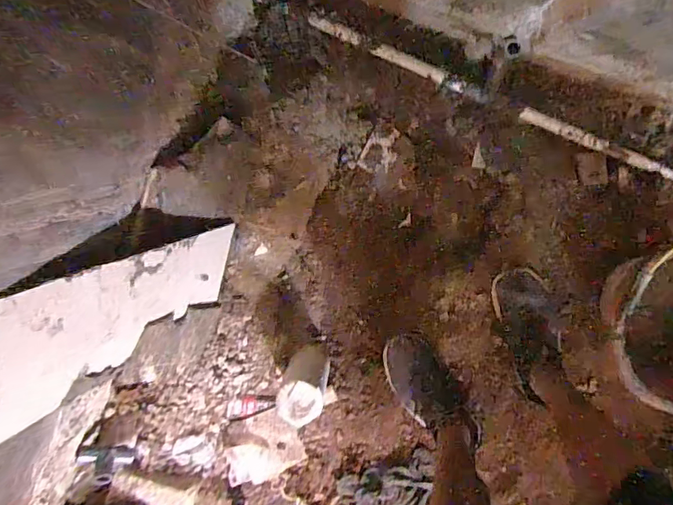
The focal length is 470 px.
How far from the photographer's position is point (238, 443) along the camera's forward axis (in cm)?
105.3

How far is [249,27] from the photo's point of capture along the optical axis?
0.905m

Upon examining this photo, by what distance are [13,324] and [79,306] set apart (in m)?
0.089

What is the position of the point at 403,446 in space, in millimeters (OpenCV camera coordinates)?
(147, 414, 1019)

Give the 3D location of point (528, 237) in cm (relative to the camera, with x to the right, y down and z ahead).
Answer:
(41.2, -3.3, 96.1)

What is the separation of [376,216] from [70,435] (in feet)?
2.449

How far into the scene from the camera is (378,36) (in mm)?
972

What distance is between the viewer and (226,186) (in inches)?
36.37

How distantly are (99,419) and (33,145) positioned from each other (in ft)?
2.189

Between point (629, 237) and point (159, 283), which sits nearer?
point (159, 283)

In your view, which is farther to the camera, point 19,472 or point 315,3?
point 315,3

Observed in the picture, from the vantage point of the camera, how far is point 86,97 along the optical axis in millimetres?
641

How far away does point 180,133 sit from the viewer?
820 millimetres

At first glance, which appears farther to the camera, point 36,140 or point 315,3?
point 315,3

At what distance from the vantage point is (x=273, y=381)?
40.62 inches

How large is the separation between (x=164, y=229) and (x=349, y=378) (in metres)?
0.507

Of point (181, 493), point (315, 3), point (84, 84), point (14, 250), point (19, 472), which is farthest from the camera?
point (181, 493)

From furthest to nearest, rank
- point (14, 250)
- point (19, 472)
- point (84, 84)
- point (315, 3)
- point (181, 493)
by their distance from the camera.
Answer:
point (181, 493), point (315, 3), point (19, 472), point (84, 84), point (14, 250)

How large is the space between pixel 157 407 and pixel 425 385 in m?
0.560

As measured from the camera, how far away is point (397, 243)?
114.5 cm

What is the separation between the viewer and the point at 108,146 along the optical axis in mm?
687

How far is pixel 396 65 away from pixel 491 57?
8.24 inches

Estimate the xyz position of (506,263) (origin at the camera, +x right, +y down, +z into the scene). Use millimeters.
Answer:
(366, 23, 969)
